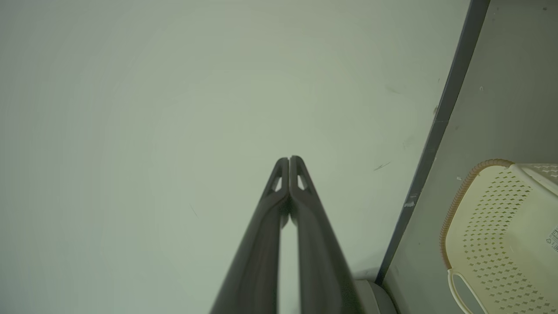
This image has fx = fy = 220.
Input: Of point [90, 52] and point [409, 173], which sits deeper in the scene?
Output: point [409, 173]
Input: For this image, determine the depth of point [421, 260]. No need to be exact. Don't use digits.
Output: seventy-eight centimetres
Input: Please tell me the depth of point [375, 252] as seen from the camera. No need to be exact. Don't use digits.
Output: ninety-nine centimetres
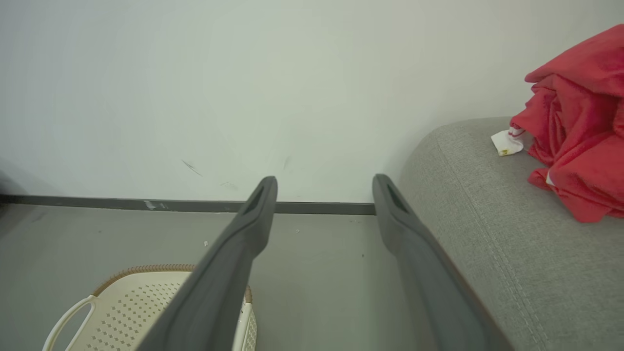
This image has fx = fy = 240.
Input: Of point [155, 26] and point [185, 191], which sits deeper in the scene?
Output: point [185, 191]
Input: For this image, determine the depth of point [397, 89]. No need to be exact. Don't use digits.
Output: forty-three centimetres
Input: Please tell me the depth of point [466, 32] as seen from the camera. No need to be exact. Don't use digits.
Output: thirty-six centimetres
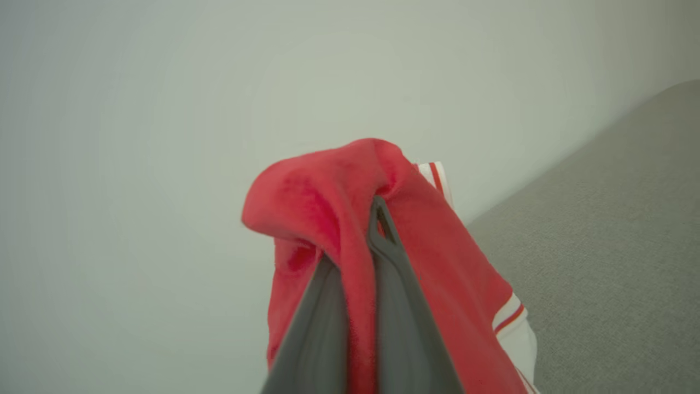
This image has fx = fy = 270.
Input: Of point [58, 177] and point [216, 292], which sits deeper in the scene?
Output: point [216, 292]
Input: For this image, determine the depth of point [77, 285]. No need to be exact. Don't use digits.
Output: thirty-eight centimetres
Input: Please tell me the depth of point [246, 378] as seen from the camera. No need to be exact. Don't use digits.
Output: fifty-two centimetres
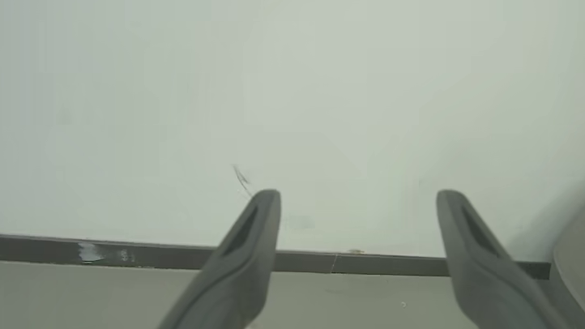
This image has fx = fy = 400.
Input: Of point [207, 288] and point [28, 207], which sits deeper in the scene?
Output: point [28, 207]
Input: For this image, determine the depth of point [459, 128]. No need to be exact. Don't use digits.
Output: fifty centimetres
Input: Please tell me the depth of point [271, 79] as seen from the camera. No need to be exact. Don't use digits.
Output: forty-six centimetres
